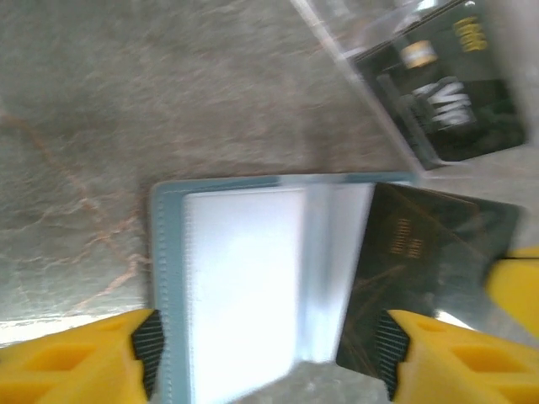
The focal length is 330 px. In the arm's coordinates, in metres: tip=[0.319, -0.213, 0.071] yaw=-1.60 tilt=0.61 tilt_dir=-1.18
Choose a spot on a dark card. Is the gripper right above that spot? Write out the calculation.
Dark card: at (422, 269)
Going straight down, the gripper lands at: (207, 269)
Error right in the picture ~ 0.072 m
Error up in the picture ~ -0.001 m
Picture right, in the arm's axes = (cos(yaw), sin(yaw)) = (cos(-1.60), sin(-1.60)) = (-0.029, -1.000)
Picture up, in the arm's axes = (-sin(yaw), cos(yaw)) = (1.000, -0.029)
Move = error right * picture right + error up * picture up = 0.072 * (-0.029, -1.000) + (-0.001) * (1.000, -0.029) = (-0.003, -0.072) m
New position = tip + move = (0.319, -0.213) + (-0.003, -0.072) = (0.316, -0.285) m
Distance to move = sqrt((-0.003)**2 + (-0.072)**2) = 0.072 m
Lined up (within 0.02 m)? 0.072 >= 0.02, so no
